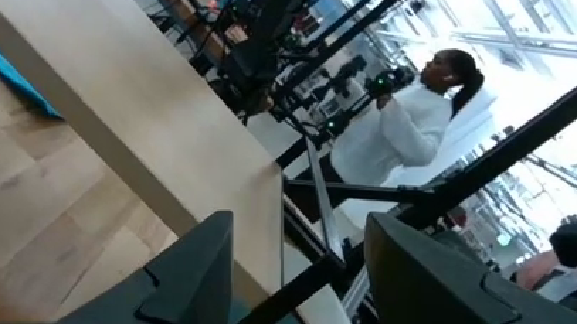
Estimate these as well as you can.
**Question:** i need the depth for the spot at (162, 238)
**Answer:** 453 mm

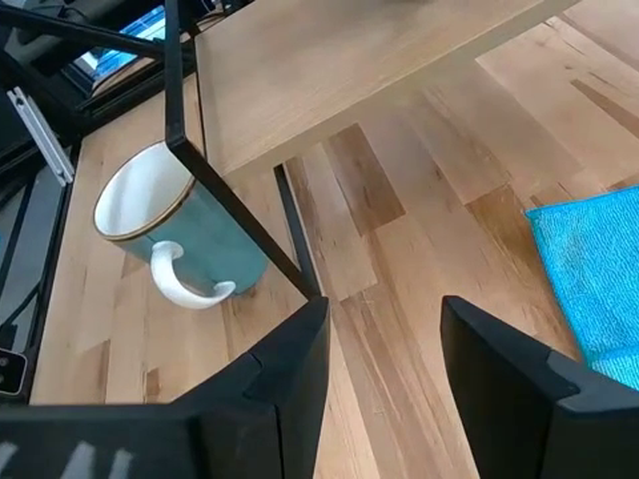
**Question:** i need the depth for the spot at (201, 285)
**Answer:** 353 mm

